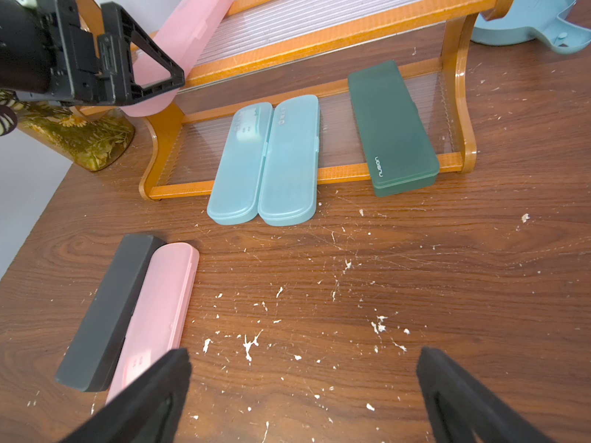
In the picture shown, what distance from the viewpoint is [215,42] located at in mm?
315

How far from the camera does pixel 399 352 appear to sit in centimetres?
24.1

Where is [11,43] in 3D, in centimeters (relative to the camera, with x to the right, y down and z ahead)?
(-20.0, -11.6, 17.2)

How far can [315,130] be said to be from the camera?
36.5 centimetres

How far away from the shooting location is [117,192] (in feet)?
1.750

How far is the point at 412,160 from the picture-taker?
0.279m

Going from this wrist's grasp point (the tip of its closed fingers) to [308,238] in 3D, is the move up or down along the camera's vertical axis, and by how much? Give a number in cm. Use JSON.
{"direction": "up", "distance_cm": 3.0}

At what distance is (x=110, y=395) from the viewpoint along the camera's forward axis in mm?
291

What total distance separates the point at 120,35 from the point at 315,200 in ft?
0.782

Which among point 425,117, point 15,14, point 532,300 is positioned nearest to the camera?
point 15,14

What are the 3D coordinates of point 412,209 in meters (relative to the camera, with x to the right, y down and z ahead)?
(0.142, -0.013, 0.303)

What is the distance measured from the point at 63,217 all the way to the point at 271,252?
1.792 ft

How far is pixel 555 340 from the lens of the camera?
8.30 inches

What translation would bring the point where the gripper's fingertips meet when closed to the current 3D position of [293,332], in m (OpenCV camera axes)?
(-0.001, 0.066, 0.186)

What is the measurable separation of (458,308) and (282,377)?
7.41 inches

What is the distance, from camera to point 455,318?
240mm

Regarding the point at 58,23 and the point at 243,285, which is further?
the point at 243,285

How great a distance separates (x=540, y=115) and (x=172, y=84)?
43.2cm

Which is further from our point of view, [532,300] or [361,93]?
[361,93]

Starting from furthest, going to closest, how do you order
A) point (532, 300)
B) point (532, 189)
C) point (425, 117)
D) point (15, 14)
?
point (425, 117), point (532, 189), point (532, 300), point (15, 14)

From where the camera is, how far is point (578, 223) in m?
0.244

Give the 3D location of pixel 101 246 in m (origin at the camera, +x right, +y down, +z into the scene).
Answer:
(-0.369, 0.044, 0.465)

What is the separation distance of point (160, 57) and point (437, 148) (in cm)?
33.1

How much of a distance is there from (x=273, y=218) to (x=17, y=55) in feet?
0.802

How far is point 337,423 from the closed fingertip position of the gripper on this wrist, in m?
0.188

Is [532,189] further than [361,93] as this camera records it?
No

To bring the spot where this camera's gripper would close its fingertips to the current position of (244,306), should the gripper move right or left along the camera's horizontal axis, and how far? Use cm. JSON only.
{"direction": "left", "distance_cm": 6.4}
